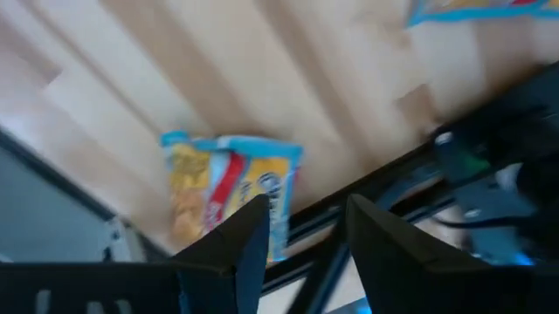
Which sideways direction, as seen in the image, moves the gripper away from the blue-yellow packet at (229, 187)?
right
The metal frame rail at (410, 166) is fixed in place; which horizontal direction should the blue-yellow packet at (229, 187) be shifted to reach it?
right
Is 7.8 centimeters forward too short, in the sense that the gripper's fingertips would stop short of the metal frame rail at (410, 166)? True or false?
True
